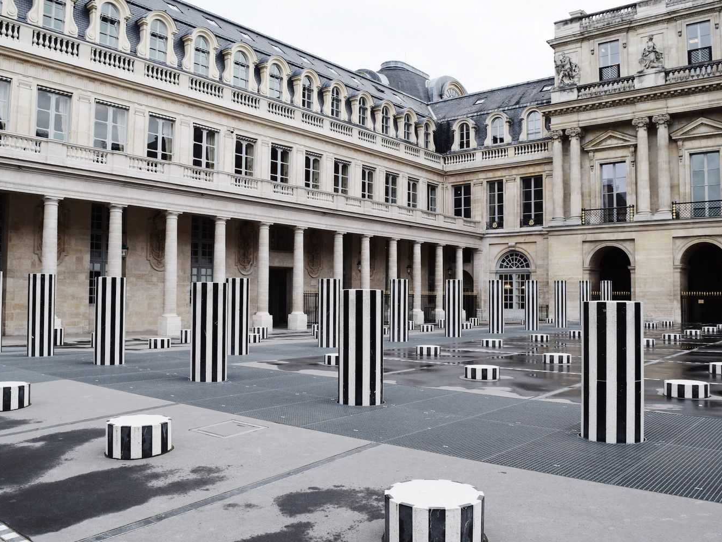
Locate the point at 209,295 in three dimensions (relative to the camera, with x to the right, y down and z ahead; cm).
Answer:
(-298, 48, 1157)

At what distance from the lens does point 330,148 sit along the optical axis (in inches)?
1418

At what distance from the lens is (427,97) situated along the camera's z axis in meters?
57.9

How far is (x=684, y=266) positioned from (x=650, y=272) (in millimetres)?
1911

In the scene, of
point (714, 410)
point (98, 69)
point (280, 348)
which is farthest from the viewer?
point (98, 69)

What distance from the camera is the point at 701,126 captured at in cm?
3545

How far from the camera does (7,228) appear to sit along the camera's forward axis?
2394 centimetres

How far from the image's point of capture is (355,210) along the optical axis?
34655 millimetres

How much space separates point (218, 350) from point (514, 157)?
1396 inches

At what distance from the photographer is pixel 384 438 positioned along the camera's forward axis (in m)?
7.01

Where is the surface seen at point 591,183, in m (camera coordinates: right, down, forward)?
(15.25, -5.78, 39.37)

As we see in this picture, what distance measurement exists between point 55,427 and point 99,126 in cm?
2147

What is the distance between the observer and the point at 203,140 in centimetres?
2961

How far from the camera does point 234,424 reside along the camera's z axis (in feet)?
25.4

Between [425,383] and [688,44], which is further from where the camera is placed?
[688,44]

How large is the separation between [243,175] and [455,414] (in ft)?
79.5

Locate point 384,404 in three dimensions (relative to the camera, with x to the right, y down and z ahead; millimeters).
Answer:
(372, 2088, 9265)

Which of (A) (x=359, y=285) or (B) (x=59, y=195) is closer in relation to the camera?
(B) (x=59, y=195)

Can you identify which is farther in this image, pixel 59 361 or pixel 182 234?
pixel 182 234

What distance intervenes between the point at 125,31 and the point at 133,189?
26.6 ft

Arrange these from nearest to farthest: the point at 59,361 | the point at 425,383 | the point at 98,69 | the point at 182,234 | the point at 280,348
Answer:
the point at 425,383 → the point at 59,361 → the point at 280,348 → the point at 98,69 → the point at 182,234

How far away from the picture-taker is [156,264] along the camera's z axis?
2884 cm

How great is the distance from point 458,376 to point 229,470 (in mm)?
7694
